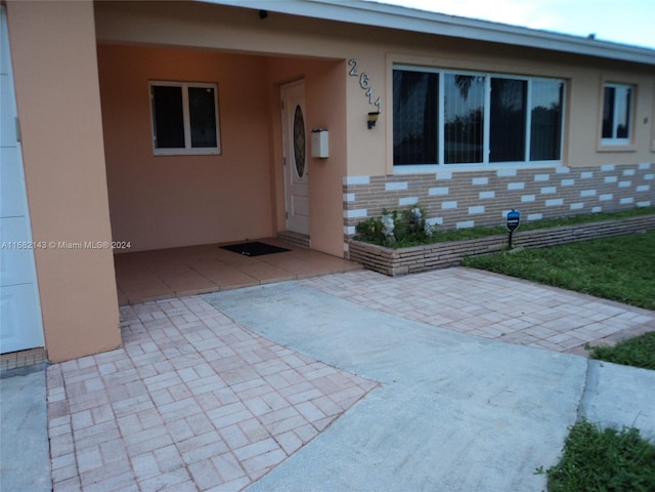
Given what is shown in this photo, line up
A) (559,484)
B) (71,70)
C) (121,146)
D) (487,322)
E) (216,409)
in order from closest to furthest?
(559,484) → (216,409) → (71,70) → (487,322) → (121,146)

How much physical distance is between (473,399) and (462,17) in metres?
5.54

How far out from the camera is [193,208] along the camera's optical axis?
7945 mm

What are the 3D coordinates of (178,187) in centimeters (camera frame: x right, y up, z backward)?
(-233, 92, -778)

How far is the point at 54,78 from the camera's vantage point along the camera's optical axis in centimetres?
363

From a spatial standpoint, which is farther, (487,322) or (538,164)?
(538,164)

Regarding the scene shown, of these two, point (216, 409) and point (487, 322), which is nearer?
point (216, 409)

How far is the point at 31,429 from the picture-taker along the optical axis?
115 inches

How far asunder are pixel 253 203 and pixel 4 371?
5218 millimetres

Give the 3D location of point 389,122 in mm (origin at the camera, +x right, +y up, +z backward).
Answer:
(862, 1716, -6926)

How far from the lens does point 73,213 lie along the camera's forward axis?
149 inches

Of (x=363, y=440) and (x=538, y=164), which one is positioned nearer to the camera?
(x=363, y=440)

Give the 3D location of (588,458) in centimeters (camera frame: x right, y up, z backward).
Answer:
(133, -108, -252)

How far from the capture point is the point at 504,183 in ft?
27.1

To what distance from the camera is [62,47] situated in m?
3.63

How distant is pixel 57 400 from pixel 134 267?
136 inches

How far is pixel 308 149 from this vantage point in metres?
7.58

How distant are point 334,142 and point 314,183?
2.62 ft

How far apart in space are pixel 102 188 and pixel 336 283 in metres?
2.90

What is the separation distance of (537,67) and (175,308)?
7.08m

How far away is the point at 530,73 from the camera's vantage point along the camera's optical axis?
8.31m

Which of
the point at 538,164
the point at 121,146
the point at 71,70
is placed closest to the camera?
the point at 71,70

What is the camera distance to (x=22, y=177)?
371 cm
